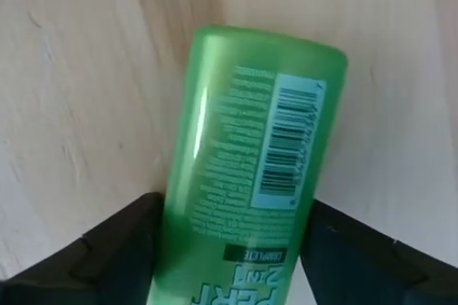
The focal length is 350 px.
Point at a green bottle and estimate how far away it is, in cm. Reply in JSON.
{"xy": [264, 78], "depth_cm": 7.7}
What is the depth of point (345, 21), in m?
0.096
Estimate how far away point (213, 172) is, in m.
0.083
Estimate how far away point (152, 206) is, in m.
0.097
